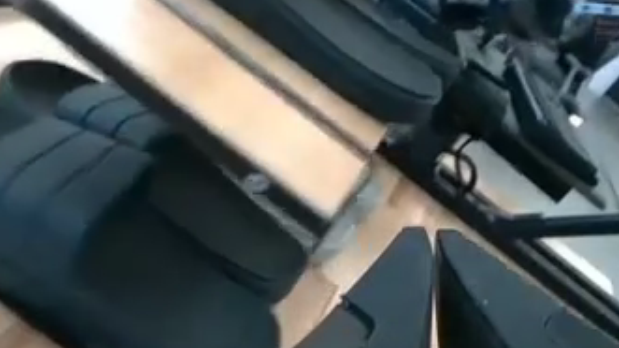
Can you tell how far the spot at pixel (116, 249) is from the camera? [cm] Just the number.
35.9
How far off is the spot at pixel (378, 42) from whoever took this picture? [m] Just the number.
0.428
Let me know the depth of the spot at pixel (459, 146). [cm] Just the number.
73.1
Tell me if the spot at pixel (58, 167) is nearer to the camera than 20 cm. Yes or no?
no
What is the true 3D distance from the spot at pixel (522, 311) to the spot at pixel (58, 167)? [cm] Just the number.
32.0
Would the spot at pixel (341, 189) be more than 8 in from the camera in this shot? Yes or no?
yes
